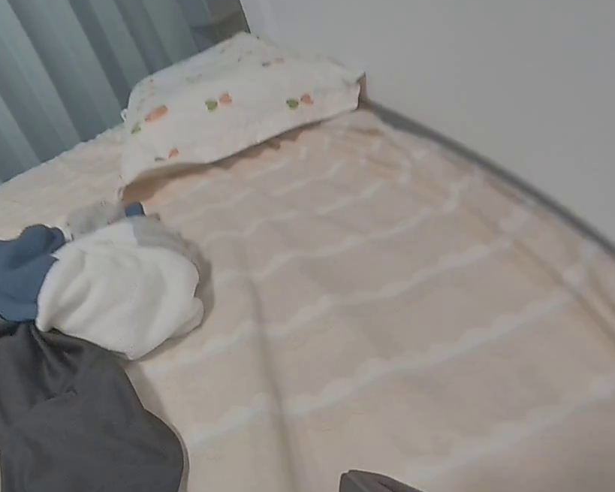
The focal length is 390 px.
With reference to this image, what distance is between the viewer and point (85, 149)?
958mm

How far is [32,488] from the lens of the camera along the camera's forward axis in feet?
0.640

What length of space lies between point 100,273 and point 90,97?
128.9 centimetres

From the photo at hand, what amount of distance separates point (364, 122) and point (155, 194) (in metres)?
0.330

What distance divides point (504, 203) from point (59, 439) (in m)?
0.445

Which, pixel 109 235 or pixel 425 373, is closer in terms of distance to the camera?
pixel 425 373

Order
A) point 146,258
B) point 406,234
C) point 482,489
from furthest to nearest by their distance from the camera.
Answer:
point 406,234 > point 146,258 > point 482,489

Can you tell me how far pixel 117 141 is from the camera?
0.903 metres

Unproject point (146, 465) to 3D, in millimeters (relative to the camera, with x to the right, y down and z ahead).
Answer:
(-98, 147, 218)

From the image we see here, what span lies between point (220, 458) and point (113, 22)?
4.902 ft

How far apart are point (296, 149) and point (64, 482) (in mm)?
528

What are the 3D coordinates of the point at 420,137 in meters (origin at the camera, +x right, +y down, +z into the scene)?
(0.148, -0.136, 0.514)

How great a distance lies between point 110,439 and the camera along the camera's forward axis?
227 millimetres

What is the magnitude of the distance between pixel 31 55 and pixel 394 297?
58.20 inches

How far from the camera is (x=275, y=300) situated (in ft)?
1.156

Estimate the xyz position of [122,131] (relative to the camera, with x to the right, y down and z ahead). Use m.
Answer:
(-0.490, -0.333, 0.980)

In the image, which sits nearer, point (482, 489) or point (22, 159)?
point (482, 489)

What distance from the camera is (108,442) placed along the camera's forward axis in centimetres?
22.5

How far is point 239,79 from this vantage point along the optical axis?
641 millimetres

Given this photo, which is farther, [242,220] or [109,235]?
[242,220]

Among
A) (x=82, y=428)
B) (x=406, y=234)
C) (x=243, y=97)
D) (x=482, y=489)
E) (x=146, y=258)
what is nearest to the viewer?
(x=482, y=489)

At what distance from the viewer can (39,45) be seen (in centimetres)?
109.7

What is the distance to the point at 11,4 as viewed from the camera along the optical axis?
3.230ft
